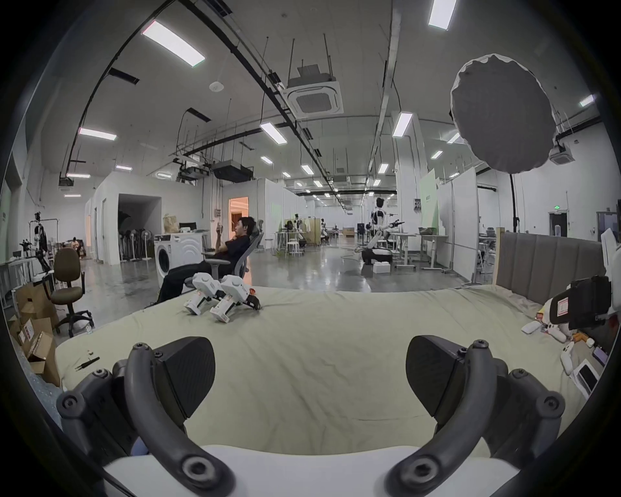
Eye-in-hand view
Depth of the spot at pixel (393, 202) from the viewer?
22.0 feet
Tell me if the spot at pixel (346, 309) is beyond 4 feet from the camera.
No
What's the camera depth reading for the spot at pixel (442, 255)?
10.9 feet
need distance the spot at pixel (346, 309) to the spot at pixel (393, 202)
23.0 feet
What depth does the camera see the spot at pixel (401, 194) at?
17.4 feet
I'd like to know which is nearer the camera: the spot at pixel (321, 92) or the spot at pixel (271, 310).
The spot at pixel (271, 310)
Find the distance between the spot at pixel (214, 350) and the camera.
1.5 feet
